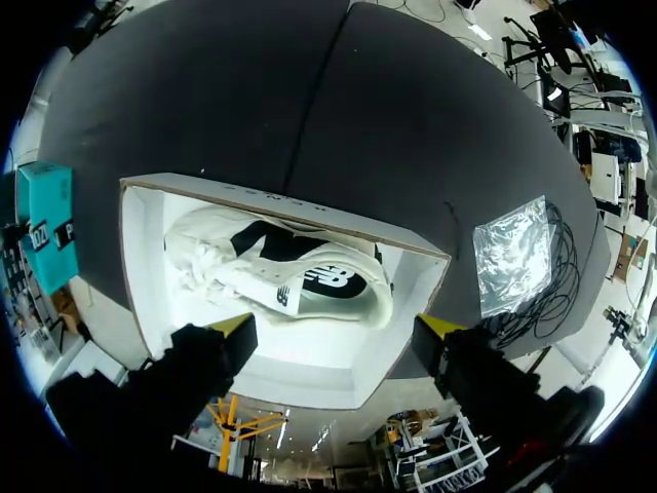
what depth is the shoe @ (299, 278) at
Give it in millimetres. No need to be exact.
195 millimeters

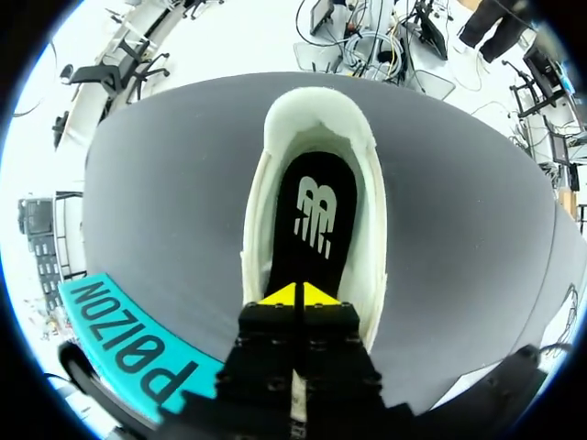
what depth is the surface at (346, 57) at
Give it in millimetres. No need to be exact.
653 millimeters

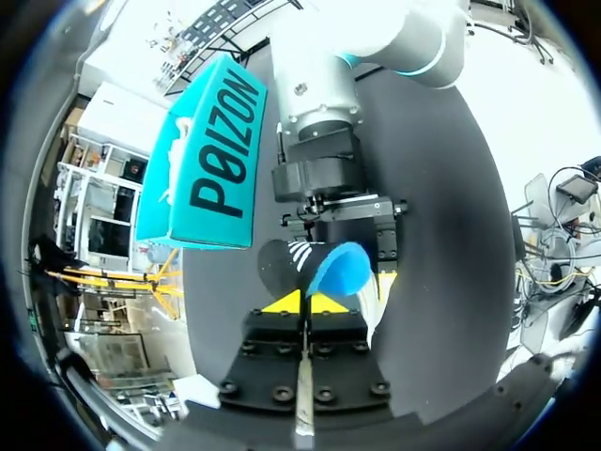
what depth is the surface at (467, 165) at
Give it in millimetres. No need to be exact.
188 millimeters

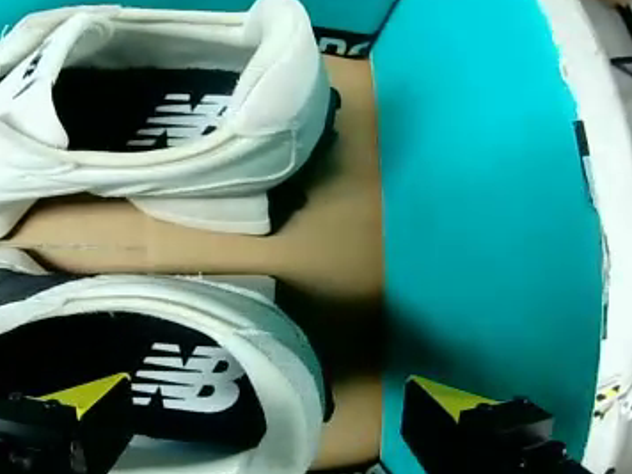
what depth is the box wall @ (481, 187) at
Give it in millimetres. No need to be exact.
131 millimeters

